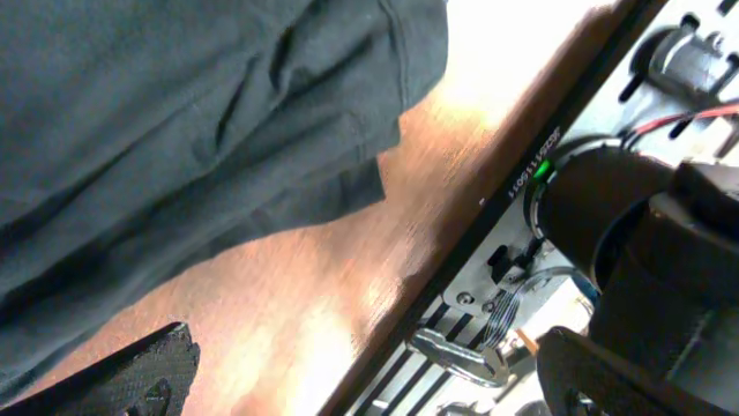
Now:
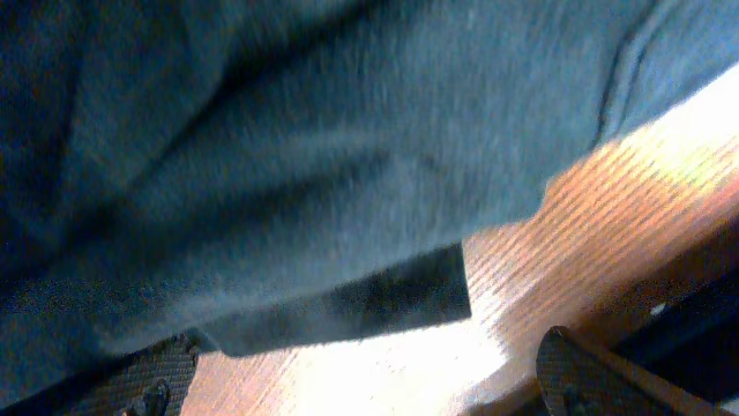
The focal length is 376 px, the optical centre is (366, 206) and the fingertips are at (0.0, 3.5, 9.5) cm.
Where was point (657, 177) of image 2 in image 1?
[455, 119]
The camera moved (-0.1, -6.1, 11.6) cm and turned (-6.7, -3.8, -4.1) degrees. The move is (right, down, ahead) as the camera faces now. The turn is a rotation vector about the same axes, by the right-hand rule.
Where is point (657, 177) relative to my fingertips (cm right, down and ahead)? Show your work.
In image 1: (455, 119)
Lens distortion: small
Corrected for the turn = (455, 119) rotated by (6.7, 3.8, 4.1) degrees = (493, 77)
Shift in x = 493 - 657 = -164 px
Pixels from centre = 493 - 366 = 127 px
Depth = (focal length * move right - pixels from centre * move ahead) / shift = (376 * (-0.1) - 127 * 11.6) / (-164) = (-37.6 - 1473.2) / (-164) = -1510.8 / (-164) = 9.2 cm
Right of the camera = (x - centre x) * depth / focal length = (657 - 366) * 9.2 / 376 = 7.1 cm
Down from the camera = (y - centre y) * depth / focal length = (177 - 206) * 9.2 / 376 = -0.7 cm
Offset = (right, down, depth) - fingertips = (7.1, -0.7, 9.2) - (0.0, 3.5, 9.5) = (7.1, -4.2, -0.3) cm
If I closed now, would that point be between the fingertips? no
